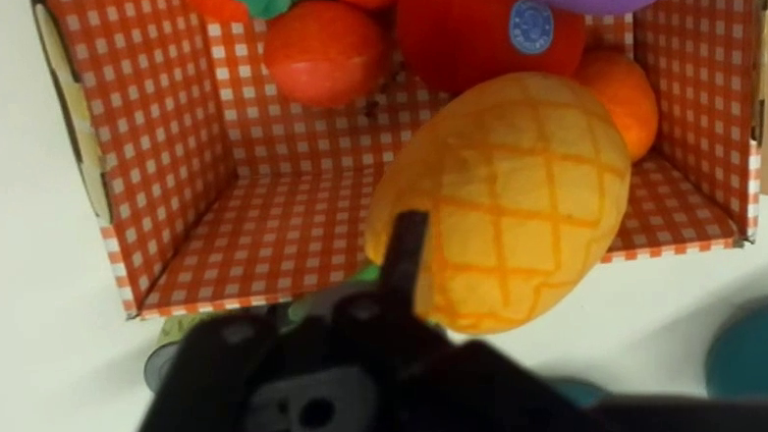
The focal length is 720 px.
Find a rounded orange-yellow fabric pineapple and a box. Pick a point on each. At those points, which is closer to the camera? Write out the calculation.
Rounded orange-yellow fabric pineapple: pixel (518, 196), depth ~ 22.7 cm
Box: pixel (135, 33), depth ~ 29.4 cm
Depths: 22.7 < 29.4
Closer to the camera: rounded orange-yellow fabric pineapple
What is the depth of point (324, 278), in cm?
30.4
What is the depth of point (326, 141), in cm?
37.2
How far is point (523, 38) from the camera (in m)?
0.282
